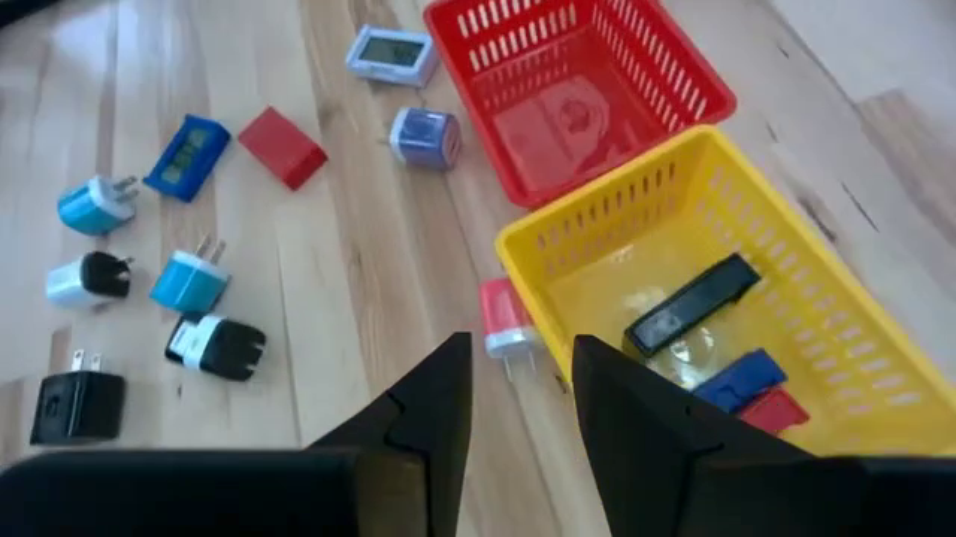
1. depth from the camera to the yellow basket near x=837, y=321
About 7.7 in.
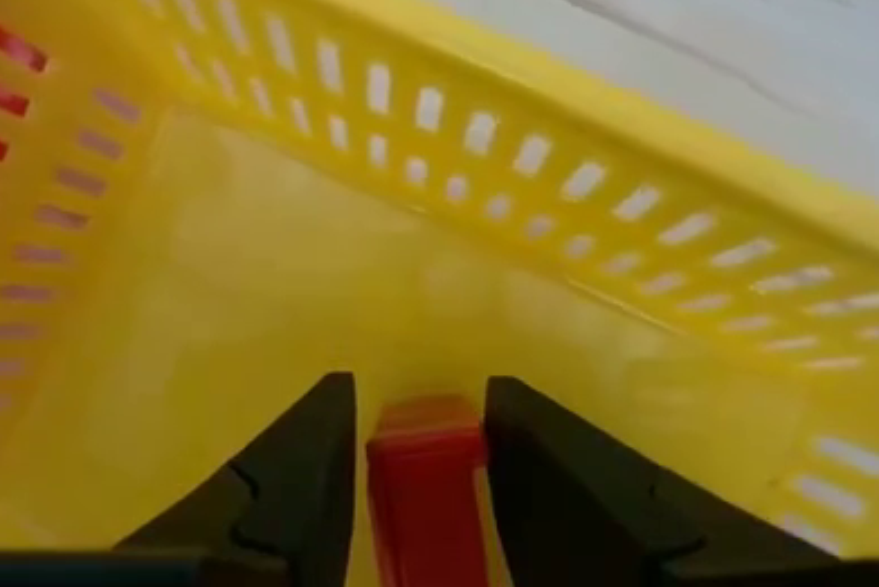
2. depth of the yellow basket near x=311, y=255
About 5.2 in.
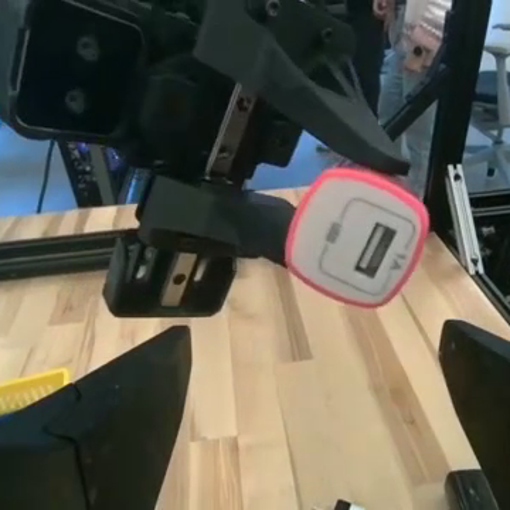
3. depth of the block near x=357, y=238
About 3.9 in.
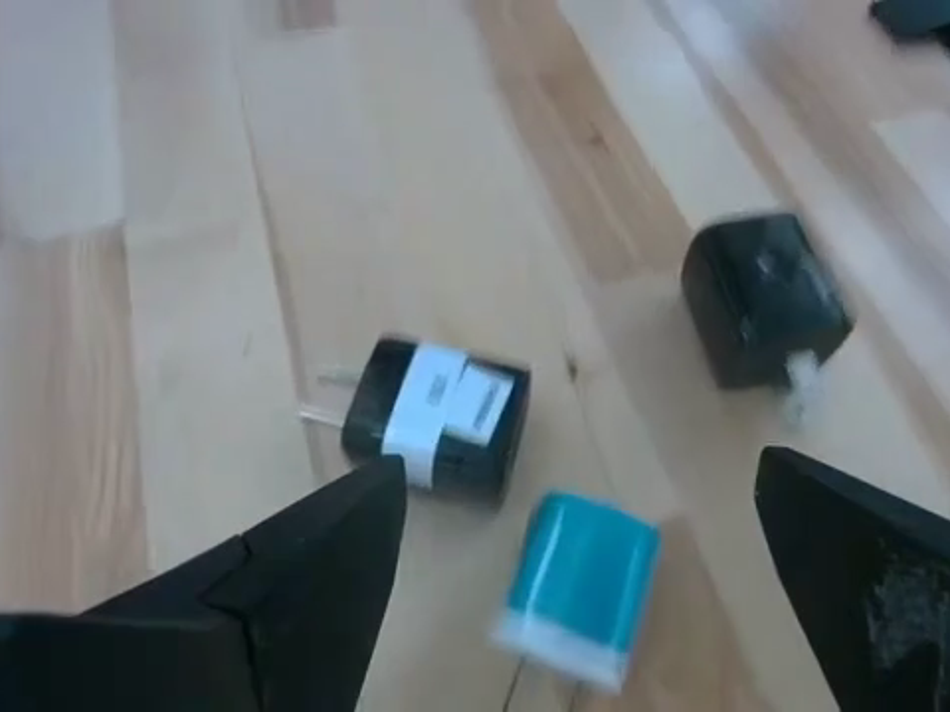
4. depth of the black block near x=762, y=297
About 6.5 in.
